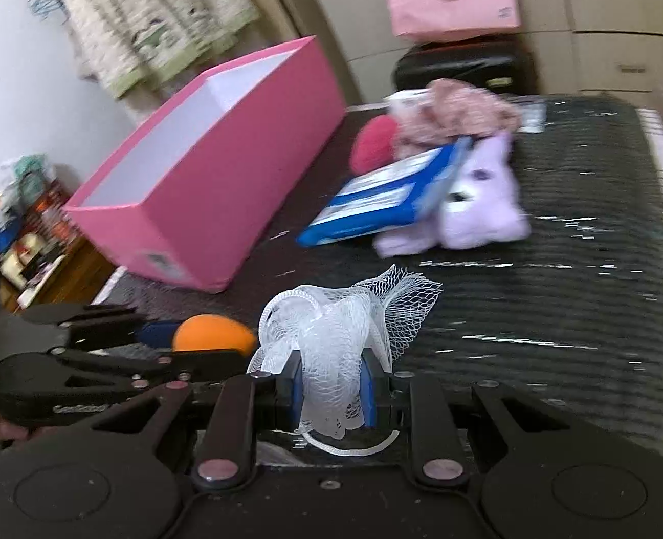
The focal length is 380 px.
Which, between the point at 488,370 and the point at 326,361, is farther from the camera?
the point at 488,370

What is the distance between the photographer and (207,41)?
39.42 inches

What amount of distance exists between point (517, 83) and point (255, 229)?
2.473 feet

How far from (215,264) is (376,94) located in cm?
104.7

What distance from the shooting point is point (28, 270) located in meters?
1.012

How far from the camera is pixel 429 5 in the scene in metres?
0.747

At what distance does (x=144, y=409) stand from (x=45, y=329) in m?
0.170

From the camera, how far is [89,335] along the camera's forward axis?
0.691 feet

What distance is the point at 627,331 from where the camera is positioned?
159 mm

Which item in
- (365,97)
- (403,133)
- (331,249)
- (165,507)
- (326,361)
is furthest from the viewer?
(365,97)

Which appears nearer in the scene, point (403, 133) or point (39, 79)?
point (403, 133)

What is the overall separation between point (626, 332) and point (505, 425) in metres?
0.158

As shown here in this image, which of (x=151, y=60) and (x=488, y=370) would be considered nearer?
(x=488, y=370)

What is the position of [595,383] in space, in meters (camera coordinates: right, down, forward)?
(0.133, 0.057, 0.152)

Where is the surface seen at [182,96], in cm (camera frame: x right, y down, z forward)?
(-20.9, -24.3, 46.9)

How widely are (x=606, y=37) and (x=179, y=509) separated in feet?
3.977

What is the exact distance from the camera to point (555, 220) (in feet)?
0.742

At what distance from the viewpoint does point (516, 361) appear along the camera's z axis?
180mm

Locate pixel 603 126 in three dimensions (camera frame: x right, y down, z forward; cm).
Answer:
(24.8, -13.1, 26.4)

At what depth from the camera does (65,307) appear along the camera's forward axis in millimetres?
222

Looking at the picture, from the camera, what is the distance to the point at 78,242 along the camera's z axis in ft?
3.516

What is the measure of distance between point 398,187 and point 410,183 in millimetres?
11

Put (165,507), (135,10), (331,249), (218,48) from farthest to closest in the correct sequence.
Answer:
(218,48) → (135,10) → (331,249) → (165,507)
